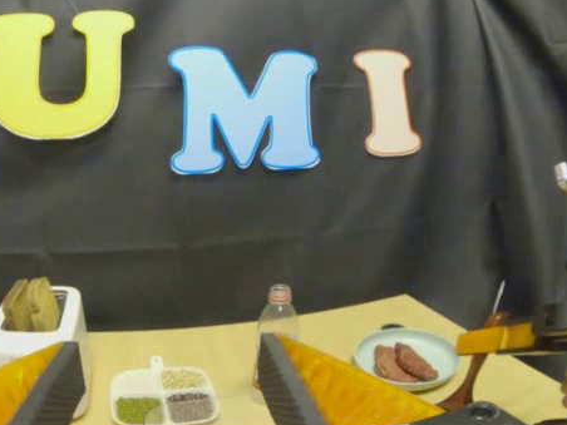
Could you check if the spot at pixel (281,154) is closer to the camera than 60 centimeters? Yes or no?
no
